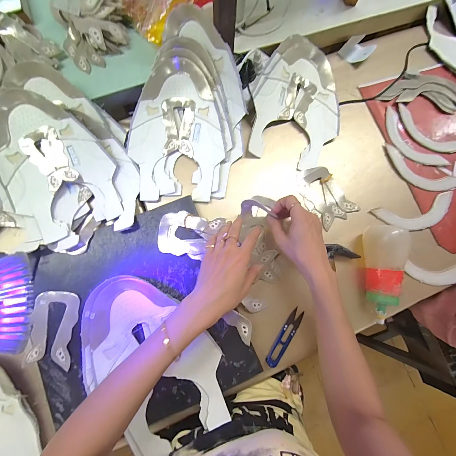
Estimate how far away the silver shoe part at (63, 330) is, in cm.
34.4
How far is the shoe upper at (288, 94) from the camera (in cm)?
44.1
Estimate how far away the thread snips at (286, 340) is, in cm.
37.5
